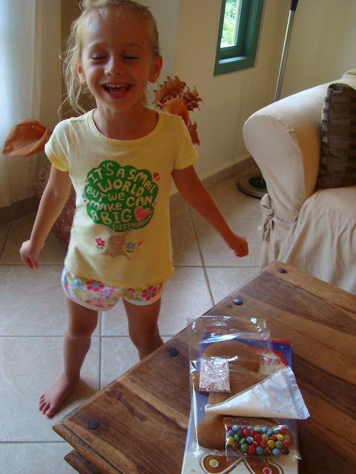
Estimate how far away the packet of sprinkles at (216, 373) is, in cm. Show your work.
Edges: (214, 357), (214, 392)
Physical size ≈ 5.9 cm
Apparent size = 392 - 357 = 35 px
Focal length ≈ 440 px
Depth = focal length · physical size / apparent size = 440 · 5.9 / 35 = 74.2 cm
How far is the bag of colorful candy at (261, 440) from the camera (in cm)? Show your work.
Edges: (225, 437), (296, 439)
Physical size ≈ 10.6 cm
Apparent size = √((296 - 225)² + (439 - 437)²) = 71 px
Depth = focal length · physical size / apparent size = 440 · 10.6 / 71 = 65.7 cm
